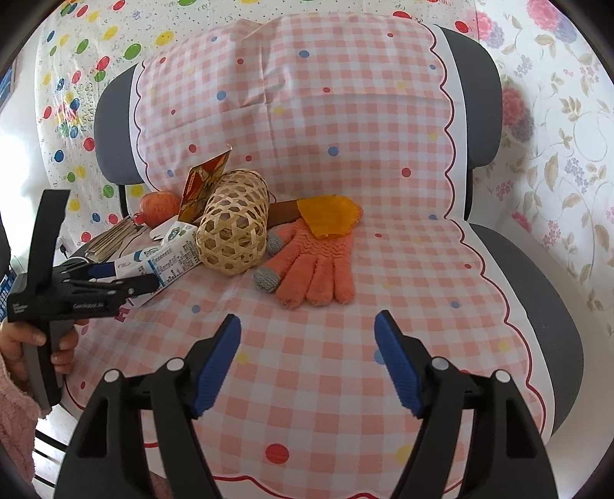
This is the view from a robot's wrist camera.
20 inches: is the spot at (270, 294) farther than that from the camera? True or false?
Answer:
False
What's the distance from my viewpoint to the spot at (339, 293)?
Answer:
8.3 inches
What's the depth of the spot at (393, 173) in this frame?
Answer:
13.0 inches
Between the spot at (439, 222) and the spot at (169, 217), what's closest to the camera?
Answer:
The spot at (439, 222)
